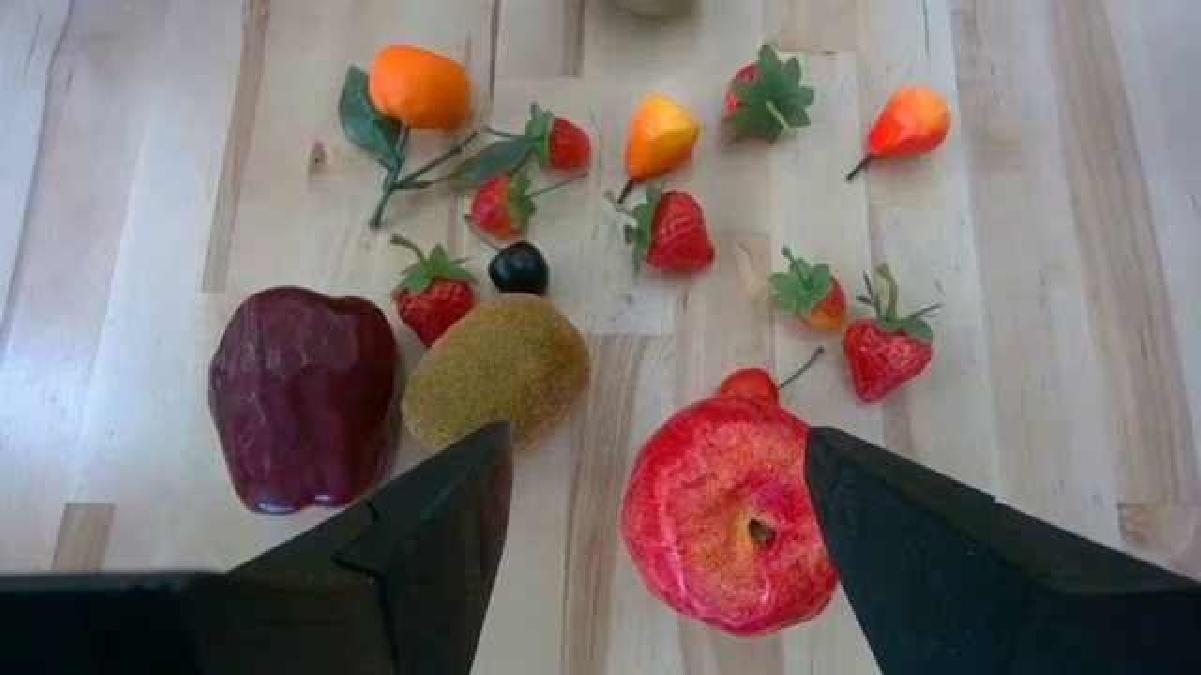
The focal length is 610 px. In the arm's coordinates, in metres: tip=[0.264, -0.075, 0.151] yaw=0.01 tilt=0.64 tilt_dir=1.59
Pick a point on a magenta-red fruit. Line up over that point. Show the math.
Magenta-red fruit: at (729, 507)
Spot straight below the gripper: (640, 484)
Offset right in the image ~ 0.026 m
Offset up in the image ~ -0.008 m
Image right, in the arm's axes = (cos(yaw), sin(yaw)) = (cos(0.01), sin(0.01)) = (1.000, 0.010)
Image up, in the arm's axes = (-sin(yaw), cos(yaw)) = (-0.010, 1.000)
Move = offset right * image right + offset up * image up = 0.026 * (1.000, 0.010) + (-0.008) * (-0.010, 1.000) = (0.026, -0.008) m
Goal = tip + move = (0.264, -0.075) + (0.026, -0.008) = (0.290, -0.083) m
Distance to move = sqrt(0.026**2 + (-0.008)**2) = 0.027 m
Already lined up (within 0.02 m)? 0.027 >= 0.02, so no
